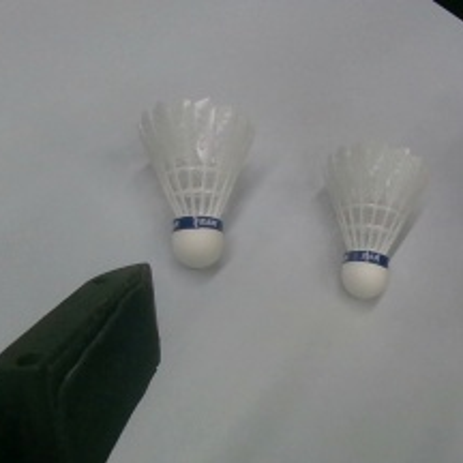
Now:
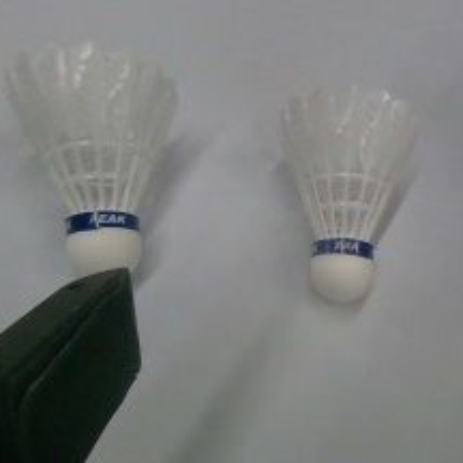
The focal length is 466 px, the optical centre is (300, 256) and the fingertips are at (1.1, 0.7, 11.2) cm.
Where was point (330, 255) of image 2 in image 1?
[357, 262]
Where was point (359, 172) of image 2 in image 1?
[383, 204]
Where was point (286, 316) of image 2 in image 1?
[319, 305]
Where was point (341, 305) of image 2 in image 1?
[362, 300]
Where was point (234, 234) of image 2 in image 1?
[285, 242]
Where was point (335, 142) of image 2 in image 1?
[368, 182]
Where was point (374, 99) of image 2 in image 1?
[399, 153]
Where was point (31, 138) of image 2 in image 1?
[152, 159]
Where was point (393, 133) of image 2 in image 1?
[410, 179]
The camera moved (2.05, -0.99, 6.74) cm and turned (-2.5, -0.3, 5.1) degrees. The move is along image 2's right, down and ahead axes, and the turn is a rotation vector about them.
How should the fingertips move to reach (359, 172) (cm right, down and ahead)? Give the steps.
In image 1: (383, 204)
Lens distortion: small, but the point shifts too little to triangulate reliably
Depth by eye ≈ 18.3 cm
Right of the camera = (x - centre x) × depth / focal length = (359 - 300) × 18.3 / 466 = 2.3 cm
Down from the camera = (y - centre y) × depth / focal length = (172 - 256) × 18.3 / 466 = -3.3 cm
Offset = (right, down, depth) - fingertips = (2.3, -3.3, 18.3) - (1.1, 0.7, 11.2) = (1.2, -4.0, 7.1) cm
Would closing now pinch that exact spot? no
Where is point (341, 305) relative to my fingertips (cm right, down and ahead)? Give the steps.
In image 1: (362, 300)
Lens distortion: small
Without the rotation = (362, 300) rotated by (2.5, 0.3, -5.1) degrees = (367, 274)
Disparity in y = 274 - 305 = -31 px
Pixels from centre = 274 - 256 = 18 px
Depth = (focal length × move down - pixels from centre × move ahead) / disparity = (466 × (-0.99) - 18 × 6.74) / (-31) = (-461.34 - 121.32) / (-31) = -582.66 / (-31) = 18.8 cm
Right of the camera = (x - centre x) × depth / focal length = (341 - 300) × 18.8 / 466 = 1.7 cm
Down from the camera = (y - centre y) × depth / focal length = (305 - 256) × 18.8 / 466 = 2.0 cm
Offset = (right, down, depth) - fingertips = (1.7, 2.0, 18.8) - (1.1, 0.7, 11.2) = (0.6, 1.3, 7.6) cm
Would closing now pinch that exact spot? no
